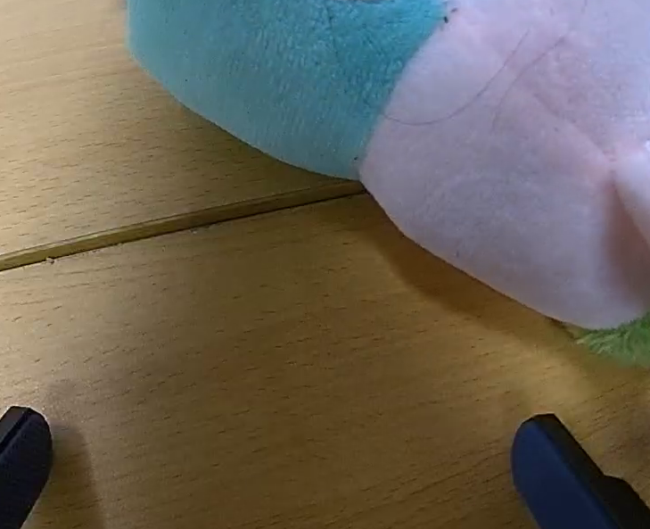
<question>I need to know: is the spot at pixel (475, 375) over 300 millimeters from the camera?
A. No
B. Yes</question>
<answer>A. No</answer>
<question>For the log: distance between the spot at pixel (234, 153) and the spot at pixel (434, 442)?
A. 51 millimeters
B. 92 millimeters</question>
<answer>B. 92 millimeters</answer>
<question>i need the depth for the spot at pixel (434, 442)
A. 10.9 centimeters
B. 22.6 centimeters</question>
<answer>A. 10.9 centimeters</answer>
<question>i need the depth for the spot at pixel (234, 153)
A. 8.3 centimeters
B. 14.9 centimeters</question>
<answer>B. 14.9 centimeters</answer>
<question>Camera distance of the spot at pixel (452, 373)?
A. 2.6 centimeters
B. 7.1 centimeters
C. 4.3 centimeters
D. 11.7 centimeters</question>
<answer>D. 11.7 centimeters</answer>
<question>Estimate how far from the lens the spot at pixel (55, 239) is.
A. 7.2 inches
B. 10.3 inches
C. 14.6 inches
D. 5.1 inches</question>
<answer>D. 5.1 inches</answer>
